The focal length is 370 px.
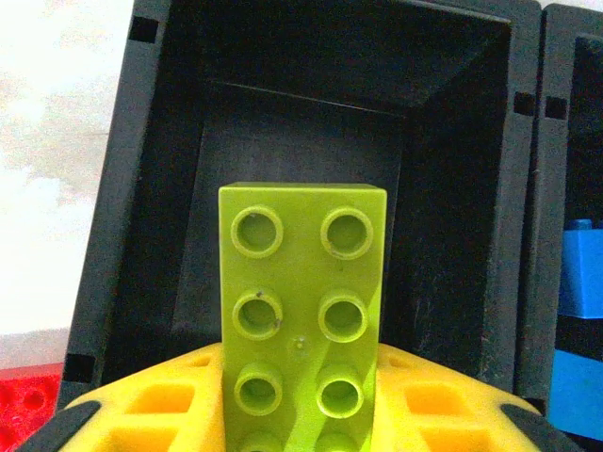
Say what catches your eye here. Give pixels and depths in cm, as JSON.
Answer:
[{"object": "lime green lego", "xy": [301, 282], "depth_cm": 7.1}, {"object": "red brick", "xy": [29, 405], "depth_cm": 14.1}]

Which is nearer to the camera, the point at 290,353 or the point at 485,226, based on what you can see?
the point at 290,353

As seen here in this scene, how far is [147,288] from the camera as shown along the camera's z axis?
0.391 feet

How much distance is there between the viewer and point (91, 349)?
0.089 meters

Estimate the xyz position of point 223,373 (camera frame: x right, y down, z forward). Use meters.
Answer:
(-0.015, 0.029, 0.075)

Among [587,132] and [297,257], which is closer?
[297,257]

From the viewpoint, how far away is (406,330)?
0.149 metres

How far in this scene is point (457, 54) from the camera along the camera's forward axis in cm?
12.8

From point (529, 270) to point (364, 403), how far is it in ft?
0.214

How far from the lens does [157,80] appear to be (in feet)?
0.321

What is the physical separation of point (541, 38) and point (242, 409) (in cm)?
13.5

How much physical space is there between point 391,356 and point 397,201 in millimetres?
108

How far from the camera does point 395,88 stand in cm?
15.8

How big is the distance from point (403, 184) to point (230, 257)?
12.8 cm

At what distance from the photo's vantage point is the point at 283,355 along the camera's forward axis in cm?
7.2

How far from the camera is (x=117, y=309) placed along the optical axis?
9.5 centimetres

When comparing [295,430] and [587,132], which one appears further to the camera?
[587,132]

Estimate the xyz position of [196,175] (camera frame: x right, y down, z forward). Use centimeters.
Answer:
(-4.6, -2.5, 17.1)
